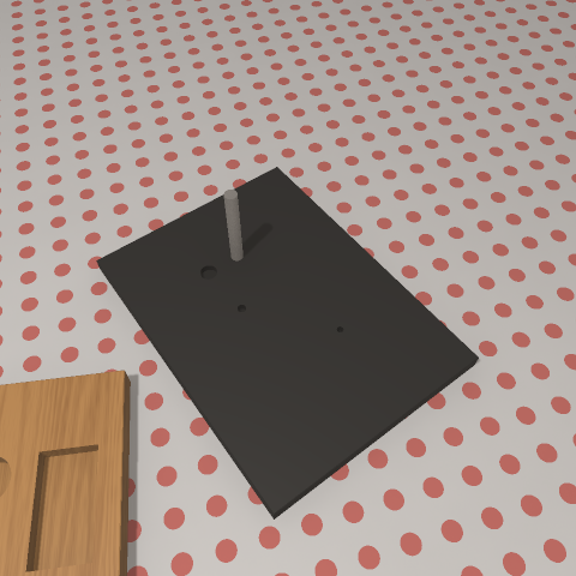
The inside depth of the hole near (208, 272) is 5 millimeters.
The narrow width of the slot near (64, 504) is 31 millimeters.
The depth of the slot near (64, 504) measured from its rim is 9 millimeters.
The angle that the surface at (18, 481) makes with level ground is 0°.
